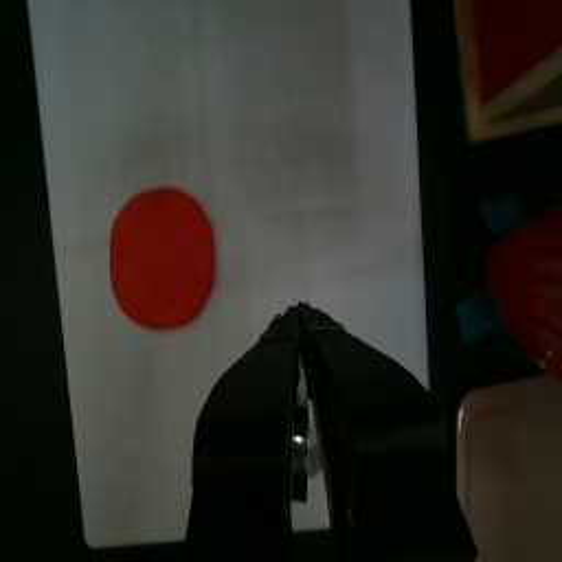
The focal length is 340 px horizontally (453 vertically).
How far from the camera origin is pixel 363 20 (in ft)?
0.763

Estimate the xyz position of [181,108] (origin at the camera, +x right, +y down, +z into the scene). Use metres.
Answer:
(-0.072, -0.093, 0.247)

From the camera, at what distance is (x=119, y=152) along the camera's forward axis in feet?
0.826

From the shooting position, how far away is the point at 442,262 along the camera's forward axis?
0.250m

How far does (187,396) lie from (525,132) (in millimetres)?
285

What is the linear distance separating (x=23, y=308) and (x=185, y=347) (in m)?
0.130

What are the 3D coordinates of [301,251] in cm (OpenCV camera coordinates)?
(1.5, -1.7, 25.4)

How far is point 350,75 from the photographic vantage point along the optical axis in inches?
9.33

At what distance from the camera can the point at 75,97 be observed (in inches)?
9.82

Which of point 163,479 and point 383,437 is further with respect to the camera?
point 163,479

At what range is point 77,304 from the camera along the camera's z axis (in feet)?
0.863

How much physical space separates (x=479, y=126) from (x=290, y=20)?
0.140 m

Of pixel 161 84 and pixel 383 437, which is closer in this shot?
pixel 383 437

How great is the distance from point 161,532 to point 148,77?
0.868 ft

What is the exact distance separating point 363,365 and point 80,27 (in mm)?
273

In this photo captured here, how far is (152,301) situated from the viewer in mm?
256

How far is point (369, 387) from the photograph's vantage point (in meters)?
0.082

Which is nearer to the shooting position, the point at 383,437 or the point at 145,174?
the point at 383,437

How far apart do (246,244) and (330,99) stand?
9.7 cm

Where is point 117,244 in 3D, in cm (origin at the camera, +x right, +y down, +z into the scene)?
(-12.1, -2.0, 25.3)

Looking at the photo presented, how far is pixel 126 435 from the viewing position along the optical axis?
271 millimetres
